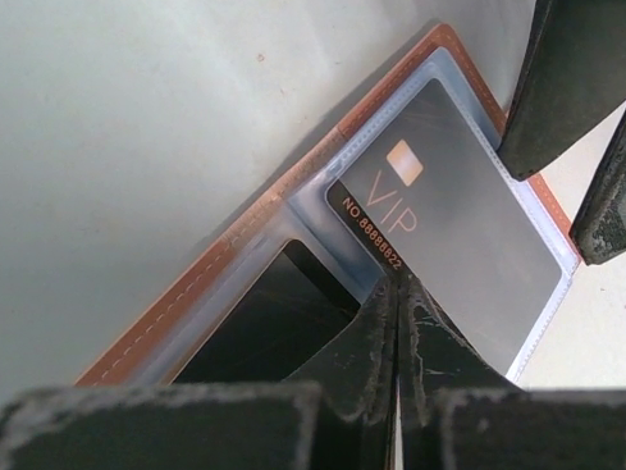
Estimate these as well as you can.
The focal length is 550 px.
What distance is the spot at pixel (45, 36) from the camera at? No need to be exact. The depth of the spot at pixel (45, 36) is 12 cm.
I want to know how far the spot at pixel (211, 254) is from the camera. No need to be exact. From the lens, the spot at pixel (211, 254) is about 14 cm away.
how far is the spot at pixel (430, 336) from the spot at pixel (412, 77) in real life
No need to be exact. The estimated distance from the spot at pixel (430, 336) to the spot at pixel (412, 77) is 9 cm.
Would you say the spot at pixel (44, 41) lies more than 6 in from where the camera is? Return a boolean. False
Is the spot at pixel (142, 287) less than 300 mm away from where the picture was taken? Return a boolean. True
